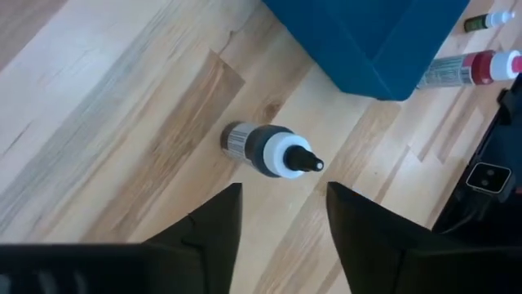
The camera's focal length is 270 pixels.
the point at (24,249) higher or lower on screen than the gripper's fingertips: Lower.
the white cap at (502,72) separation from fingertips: 28.4 centimeters.
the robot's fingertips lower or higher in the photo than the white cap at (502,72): Lower.
